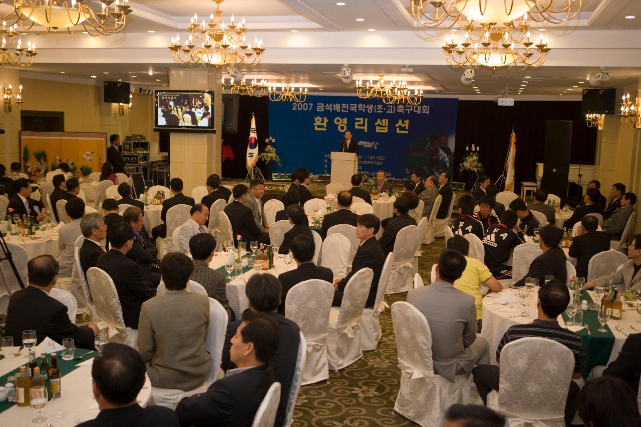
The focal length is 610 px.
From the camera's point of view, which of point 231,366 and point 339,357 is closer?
point 231,366

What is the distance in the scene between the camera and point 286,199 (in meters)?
8.16

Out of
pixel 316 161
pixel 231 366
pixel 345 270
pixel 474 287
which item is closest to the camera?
pixel 231 366

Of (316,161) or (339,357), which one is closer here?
(339,357)

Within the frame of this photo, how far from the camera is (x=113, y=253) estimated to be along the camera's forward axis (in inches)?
188

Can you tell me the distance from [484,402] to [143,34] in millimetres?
9637

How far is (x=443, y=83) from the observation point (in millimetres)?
16094

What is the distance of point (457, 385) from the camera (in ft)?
14.2

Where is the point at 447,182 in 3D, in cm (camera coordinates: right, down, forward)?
(240, -59, 1157)

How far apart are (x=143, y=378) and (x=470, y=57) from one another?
659 centimetres

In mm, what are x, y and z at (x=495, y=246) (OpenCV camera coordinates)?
(1939, 361, 6777)

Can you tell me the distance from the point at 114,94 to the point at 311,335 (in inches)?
585

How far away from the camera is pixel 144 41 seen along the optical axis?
11445 millimetres

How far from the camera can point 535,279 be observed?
5.23 metres

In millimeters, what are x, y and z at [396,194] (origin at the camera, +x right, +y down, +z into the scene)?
(1793, -438, 14453)

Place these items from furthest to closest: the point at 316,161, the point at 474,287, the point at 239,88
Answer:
1. the point at 316,161
2. the point at 239,88
3. the point at 474,287

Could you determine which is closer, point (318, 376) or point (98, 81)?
point (318, 376)

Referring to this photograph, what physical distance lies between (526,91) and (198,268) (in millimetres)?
15757

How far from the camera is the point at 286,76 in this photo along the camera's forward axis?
15414mm

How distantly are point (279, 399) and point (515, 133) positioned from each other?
19.2 m

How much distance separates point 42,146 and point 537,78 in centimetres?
1181

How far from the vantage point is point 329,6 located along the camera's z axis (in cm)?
780

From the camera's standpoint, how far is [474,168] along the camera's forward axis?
20.3 m
